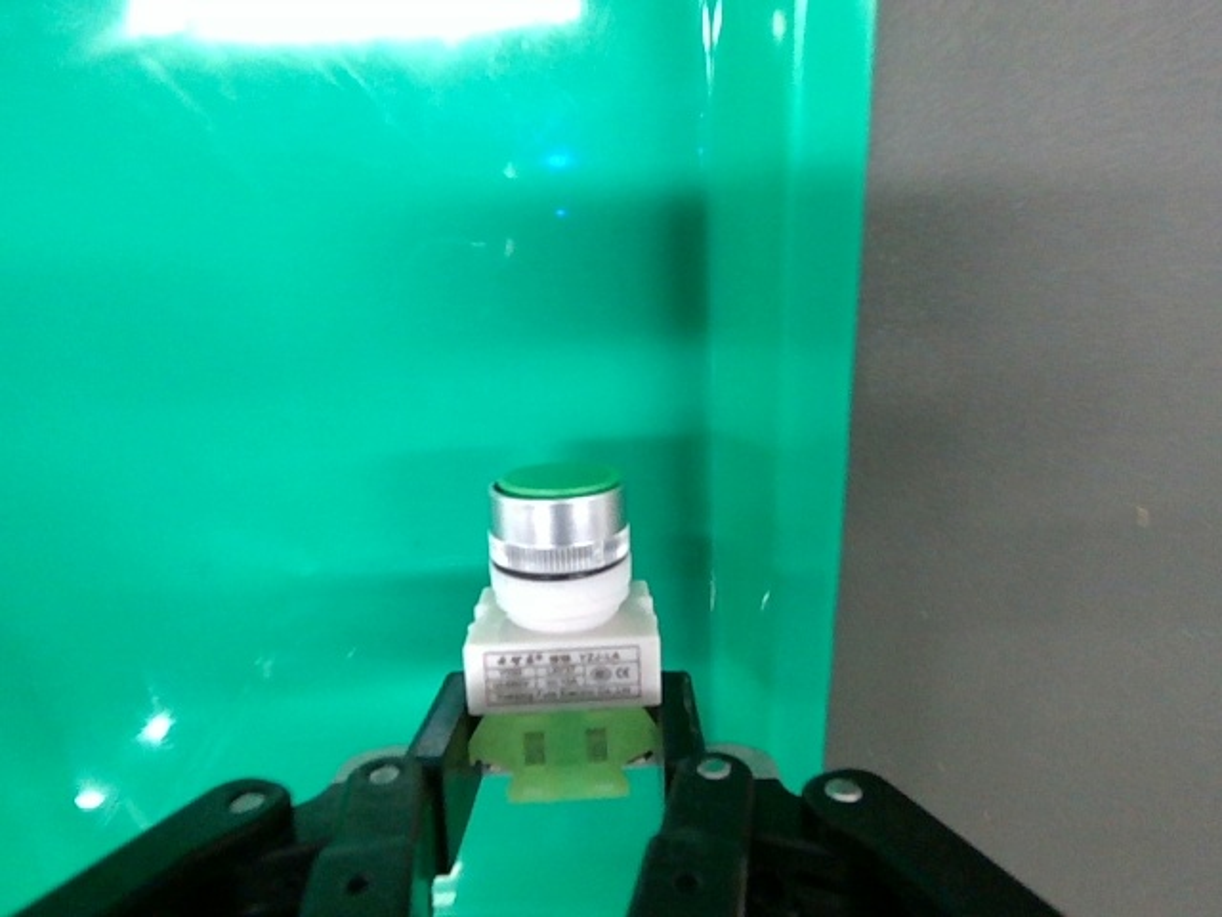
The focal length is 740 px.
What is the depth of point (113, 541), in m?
0.188
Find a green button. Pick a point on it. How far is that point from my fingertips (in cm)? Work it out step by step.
Where the fingertips would meet: at (570, 746), depth ~ 16.4 cm
Green button: at (562, 478), depth ~ 14.7 cm
Forward = object depth - fingertip depth = 14.7 - 16.4 = -1.7 cm
Right of the fingertips ~ 0.0 cm
Down from the fingertips ~ -6.0 cm
Total distance = sqrt(forward**2 + right**2 + down**2) = sqrt((-1.7)**2 + 0.0**2 + (-6.0)**2) = 6.2 cm
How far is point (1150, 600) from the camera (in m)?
0.207
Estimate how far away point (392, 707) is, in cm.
21.4
